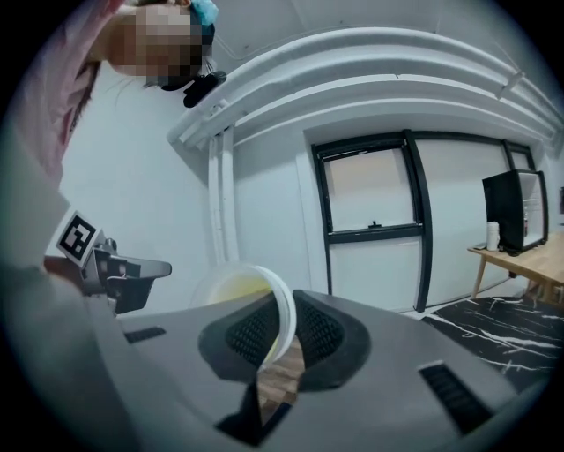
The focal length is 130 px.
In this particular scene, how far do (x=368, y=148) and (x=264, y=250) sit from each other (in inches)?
50.86

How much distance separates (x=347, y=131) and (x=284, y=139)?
1.795ft

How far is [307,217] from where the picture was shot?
0.96 metres

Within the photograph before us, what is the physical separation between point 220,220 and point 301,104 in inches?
46.21

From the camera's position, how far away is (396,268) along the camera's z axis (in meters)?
0.96

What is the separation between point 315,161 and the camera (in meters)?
1.17

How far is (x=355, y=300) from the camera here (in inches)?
43.80

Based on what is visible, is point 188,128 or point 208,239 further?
point 208,239

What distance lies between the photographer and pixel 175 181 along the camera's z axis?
1.00 meters

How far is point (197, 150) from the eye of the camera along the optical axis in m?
1.21

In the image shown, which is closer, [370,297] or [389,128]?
[389,128]

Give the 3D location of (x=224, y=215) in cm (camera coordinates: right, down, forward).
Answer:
(-49.3, -6.5, 98.5)

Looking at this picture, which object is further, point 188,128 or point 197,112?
point 188,128

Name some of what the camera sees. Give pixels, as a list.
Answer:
- white pipes (371, 71)

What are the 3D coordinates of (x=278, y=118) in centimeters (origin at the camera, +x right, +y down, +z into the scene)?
(-7.4, -95.2, 101.6)

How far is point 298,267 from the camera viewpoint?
3.294 feet

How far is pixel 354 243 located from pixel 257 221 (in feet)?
2.88

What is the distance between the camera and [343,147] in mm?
1069
